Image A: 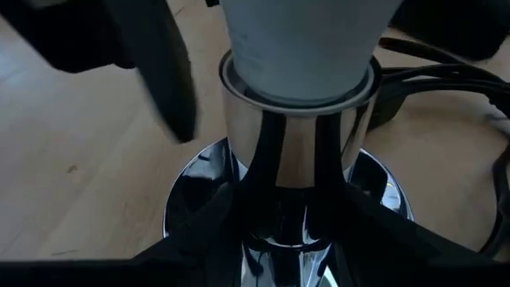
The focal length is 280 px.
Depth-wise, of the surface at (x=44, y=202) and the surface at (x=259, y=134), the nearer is the surface at (x=259, y=134).
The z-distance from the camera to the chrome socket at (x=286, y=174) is 76 millimetres.
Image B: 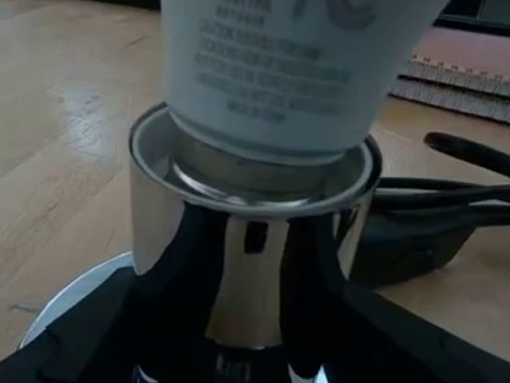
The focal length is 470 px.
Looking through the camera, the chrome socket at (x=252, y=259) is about 73 millimetres away.
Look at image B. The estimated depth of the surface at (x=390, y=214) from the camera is 169 millimetres.
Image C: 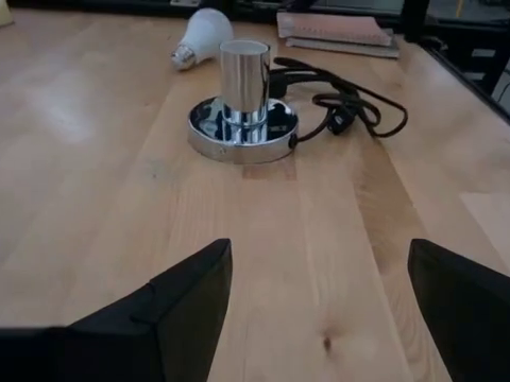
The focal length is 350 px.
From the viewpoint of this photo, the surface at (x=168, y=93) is 399 millimetres away.
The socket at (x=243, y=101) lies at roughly 289 millimetres from the camera.
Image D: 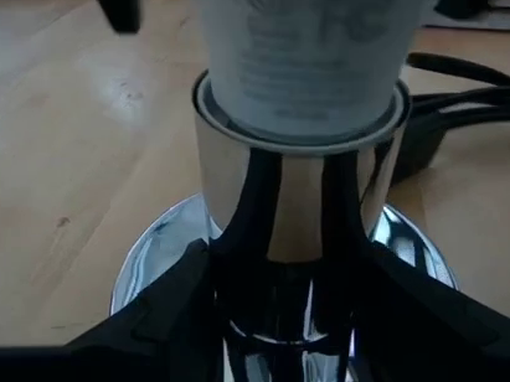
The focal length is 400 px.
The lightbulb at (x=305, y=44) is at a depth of 57 millimetres.
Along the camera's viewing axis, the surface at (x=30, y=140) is 222 millimetres out.
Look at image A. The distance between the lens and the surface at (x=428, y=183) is 141 millimetres.
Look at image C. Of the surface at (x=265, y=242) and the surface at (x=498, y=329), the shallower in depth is the surface at (x=498, y=329).
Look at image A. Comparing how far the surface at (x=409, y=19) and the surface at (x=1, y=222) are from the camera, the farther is the surface at (x=1, y=222).
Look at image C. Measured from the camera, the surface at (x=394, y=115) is 376 millimetres away.
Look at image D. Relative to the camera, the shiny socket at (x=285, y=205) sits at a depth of 74 millimetres.
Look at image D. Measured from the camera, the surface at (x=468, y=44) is 279 millimetres away.
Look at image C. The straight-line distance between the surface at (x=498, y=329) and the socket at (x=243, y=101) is 254 millimetres.
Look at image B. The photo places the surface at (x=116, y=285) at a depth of 91 millimetres.
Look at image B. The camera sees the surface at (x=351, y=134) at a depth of 69 millimetres.
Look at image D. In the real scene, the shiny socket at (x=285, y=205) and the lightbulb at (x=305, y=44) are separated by 29 millimetres, point to point.
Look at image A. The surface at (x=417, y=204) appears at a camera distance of 133 millimetres.
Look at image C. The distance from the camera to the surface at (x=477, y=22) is 615 millimetres.
